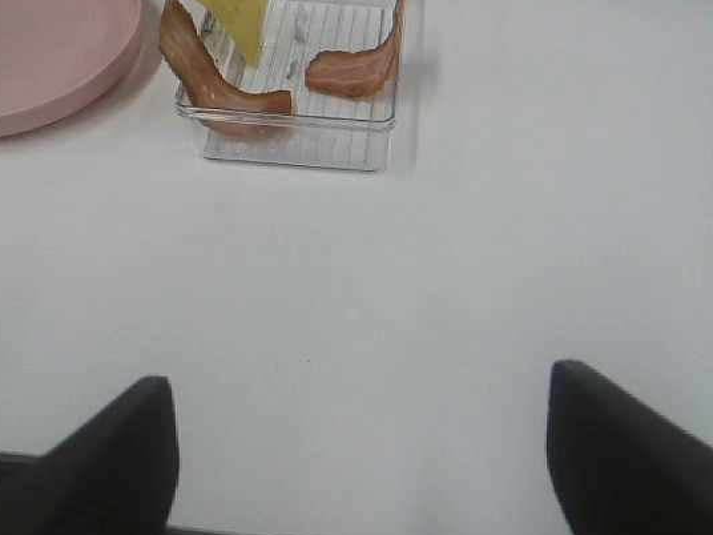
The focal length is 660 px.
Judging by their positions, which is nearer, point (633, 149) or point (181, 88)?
point (181, 88)

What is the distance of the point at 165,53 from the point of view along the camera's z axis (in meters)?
0.375

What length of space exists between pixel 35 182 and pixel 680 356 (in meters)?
0.392

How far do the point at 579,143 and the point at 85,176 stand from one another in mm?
322

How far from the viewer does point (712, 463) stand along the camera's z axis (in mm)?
83

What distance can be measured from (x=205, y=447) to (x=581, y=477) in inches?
10.12

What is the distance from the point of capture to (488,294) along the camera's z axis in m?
0.379

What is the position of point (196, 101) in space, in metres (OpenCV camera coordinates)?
(-0.099, -0.102, 0.406)

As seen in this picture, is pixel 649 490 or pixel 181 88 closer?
pixel 649 490

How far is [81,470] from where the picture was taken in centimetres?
8.5

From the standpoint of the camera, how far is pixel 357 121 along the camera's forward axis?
380 millimetres

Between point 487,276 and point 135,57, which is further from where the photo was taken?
point 135,57

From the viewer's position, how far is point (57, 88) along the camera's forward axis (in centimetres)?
45.3

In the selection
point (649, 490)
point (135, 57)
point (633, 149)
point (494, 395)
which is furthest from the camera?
point (135, 57)

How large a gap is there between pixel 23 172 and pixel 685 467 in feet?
1.417

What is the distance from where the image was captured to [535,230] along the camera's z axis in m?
0.404

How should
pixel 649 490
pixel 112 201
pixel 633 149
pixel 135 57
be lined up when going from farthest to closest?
pixel 135 57
pixel 633 149
pixel 112 201
pixel 649 490

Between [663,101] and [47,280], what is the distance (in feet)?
1.366

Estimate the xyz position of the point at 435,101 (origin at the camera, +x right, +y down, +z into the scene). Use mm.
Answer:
(55, -116, 462)

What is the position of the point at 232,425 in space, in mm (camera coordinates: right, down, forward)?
(-62, 79, 337)

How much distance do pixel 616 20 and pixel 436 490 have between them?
15.20 inches

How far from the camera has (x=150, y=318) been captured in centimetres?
36.9

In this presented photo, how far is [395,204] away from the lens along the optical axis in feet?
1.356
